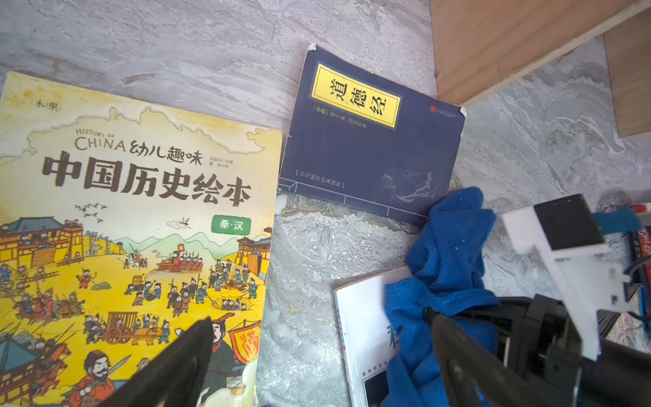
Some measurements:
If the next step is grabbing the book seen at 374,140, which way, left or right in the camera image, should the gripper head? Right.
If this photo were rotated 180 degrees, which side would the cloth seen at 444,286 be on, right or left? Left.
To drop the cloth seen at 444,286 out of the shot soonest, which way should the camera pan, right or left? Left.
